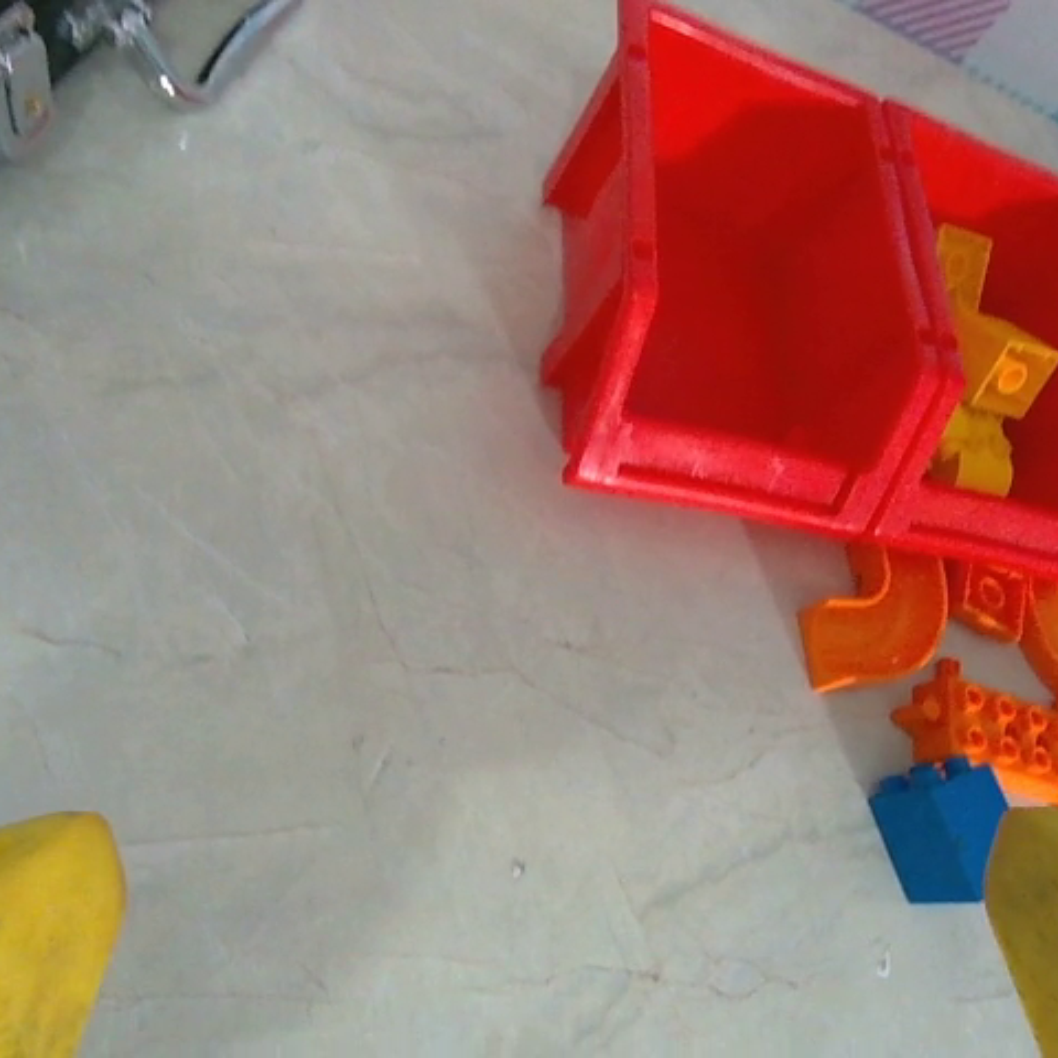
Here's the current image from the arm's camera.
(1) Which side edge of the image is the orange clip brick at pixel (1054, 759) close to, left or right?
(1) left (2) right
Solution: 2
(2) For someone facing the lens head-on, which arm, left or right, could reach the orange clip brick at pixel (1054, 759) without crossing their body?
(1) right (2) left
Solution: 2
